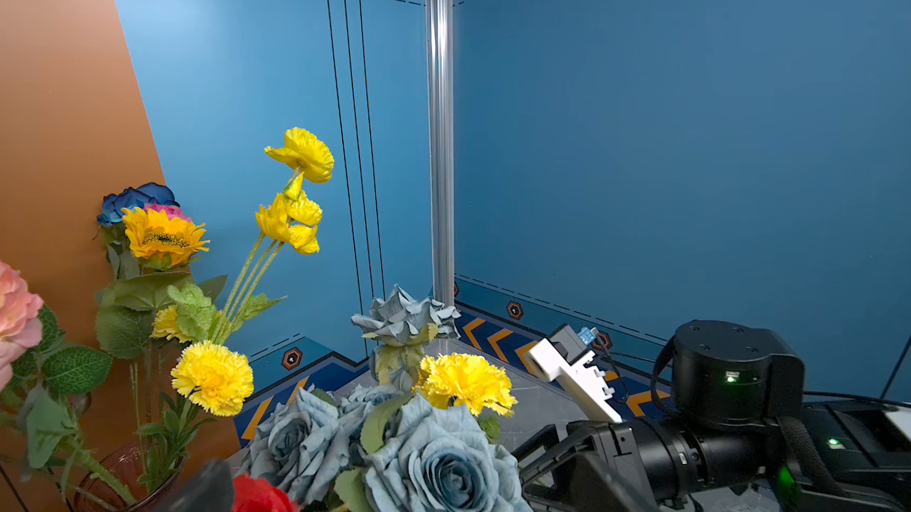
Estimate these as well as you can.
1. Determine if the end effector, advanced 8 centimeters along its pointing direction, would still be short of the yellow carnation at (211, 374). True or false?
true
2. what's the side-to-side gap from the fingers to the yellow carnation at (211, 374)
left: 17.1 centimeters
